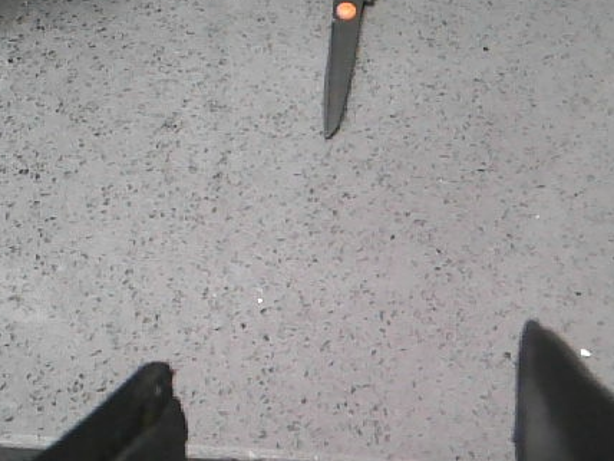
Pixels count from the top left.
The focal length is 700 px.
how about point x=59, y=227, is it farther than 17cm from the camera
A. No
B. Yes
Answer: B
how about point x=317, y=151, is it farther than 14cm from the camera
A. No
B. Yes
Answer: B
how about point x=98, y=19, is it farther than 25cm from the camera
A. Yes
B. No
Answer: A
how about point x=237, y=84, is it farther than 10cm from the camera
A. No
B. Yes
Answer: B
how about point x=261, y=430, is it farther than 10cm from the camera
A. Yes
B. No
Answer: A
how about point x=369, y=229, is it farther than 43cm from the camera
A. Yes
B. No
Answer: B
